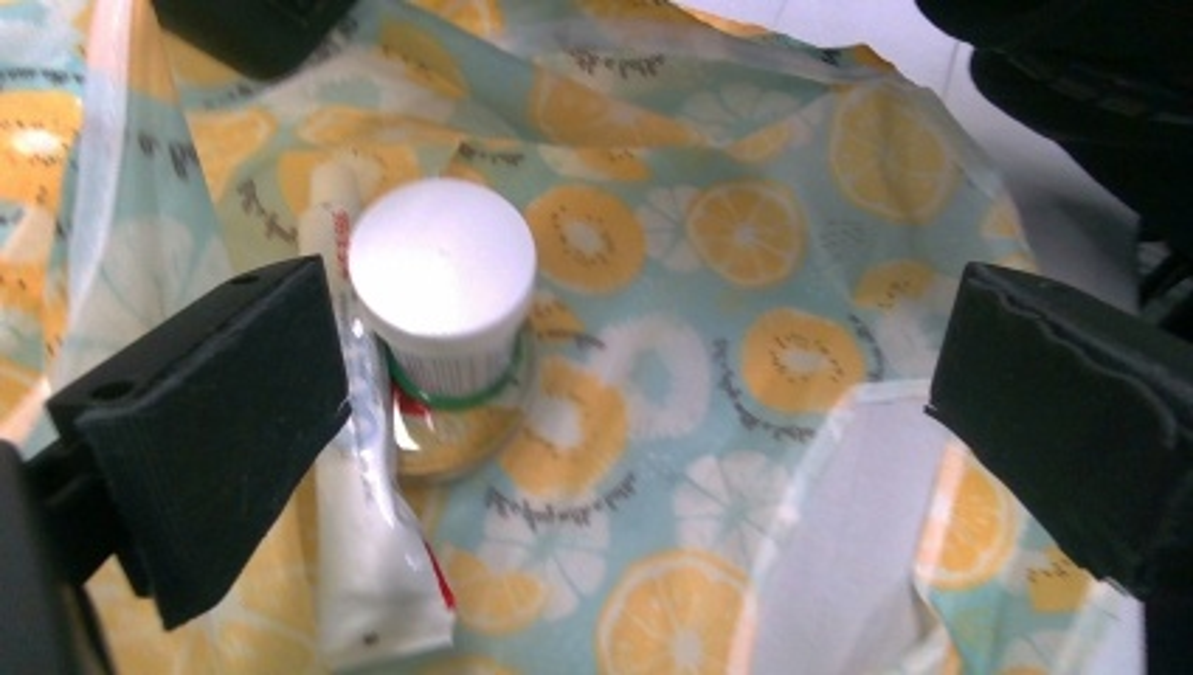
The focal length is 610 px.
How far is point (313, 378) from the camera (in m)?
0.08
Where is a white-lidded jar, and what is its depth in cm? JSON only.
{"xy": [440, 251], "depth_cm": 13.4}
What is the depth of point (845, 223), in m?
0.24
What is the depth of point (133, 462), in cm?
5.5
